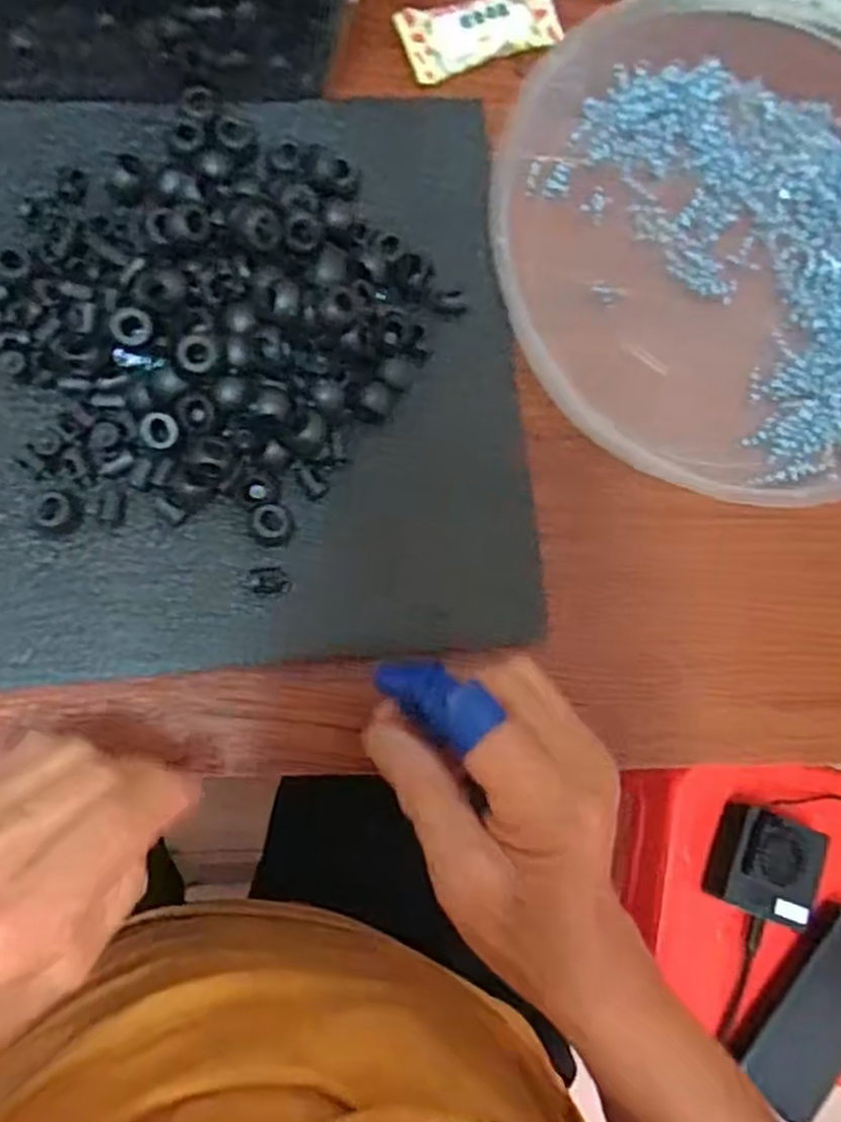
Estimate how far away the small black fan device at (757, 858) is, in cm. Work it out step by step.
Opposite edges: (710, 848), (821, 882)
Real size: about 8.9 cm
Apparent size = sqrt((821 - 710)^2 + (882 - 848)^2) = 116 px
Focal length: about 770 px
Depth = focal length * real size / apparent size = 770 * 8.9 / 116 = 59.1 cm
